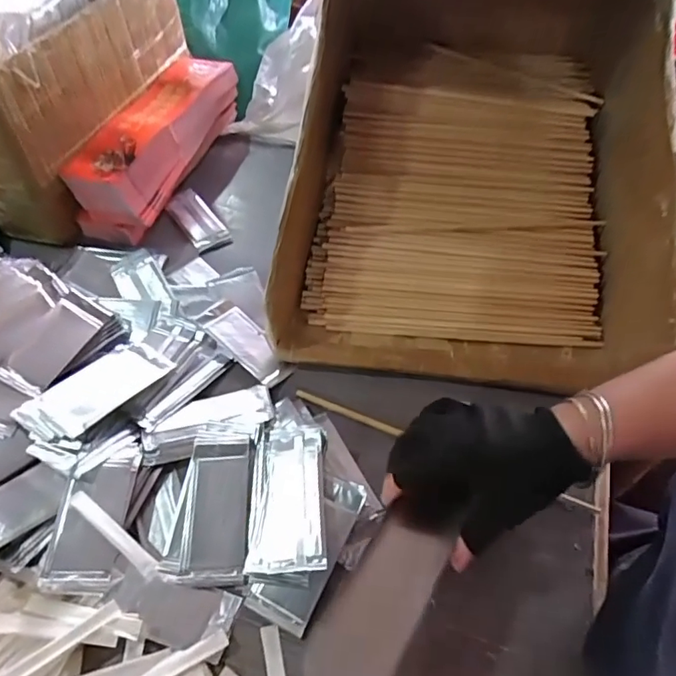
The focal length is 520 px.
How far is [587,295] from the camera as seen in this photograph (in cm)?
56.9

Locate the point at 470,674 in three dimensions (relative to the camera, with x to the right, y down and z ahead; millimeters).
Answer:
(98, 248, 381)

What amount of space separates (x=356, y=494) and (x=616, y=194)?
17.25 inches

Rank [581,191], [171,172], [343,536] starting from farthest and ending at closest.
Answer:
[171,172] > [581,191] > [343,536]

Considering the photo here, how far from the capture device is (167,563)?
16.76 inches

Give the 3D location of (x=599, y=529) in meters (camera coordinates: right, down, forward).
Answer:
(0.227, 0.166, 0.450)

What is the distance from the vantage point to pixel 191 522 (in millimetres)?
440

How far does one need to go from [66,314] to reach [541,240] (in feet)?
1.714

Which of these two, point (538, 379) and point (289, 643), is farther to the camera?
point (538, 379)

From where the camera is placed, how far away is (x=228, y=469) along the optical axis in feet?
1.529

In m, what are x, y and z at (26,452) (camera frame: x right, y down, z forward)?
(-0.272, 0.100, 0.452)

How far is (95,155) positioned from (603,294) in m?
0.627

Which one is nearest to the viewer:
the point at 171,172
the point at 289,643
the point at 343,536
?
the point at 289,643

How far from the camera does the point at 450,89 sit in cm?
64.1

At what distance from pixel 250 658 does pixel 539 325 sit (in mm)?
420

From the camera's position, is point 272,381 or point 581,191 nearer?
point 272,381

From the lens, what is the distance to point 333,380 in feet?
1.797

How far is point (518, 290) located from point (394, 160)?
21.4 cm

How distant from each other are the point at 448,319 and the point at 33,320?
430 mm

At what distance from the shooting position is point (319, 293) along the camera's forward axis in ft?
1.935

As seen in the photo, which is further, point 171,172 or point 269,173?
point 269,173

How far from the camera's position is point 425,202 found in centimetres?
61.1

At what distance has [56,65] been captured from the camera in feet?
1.929
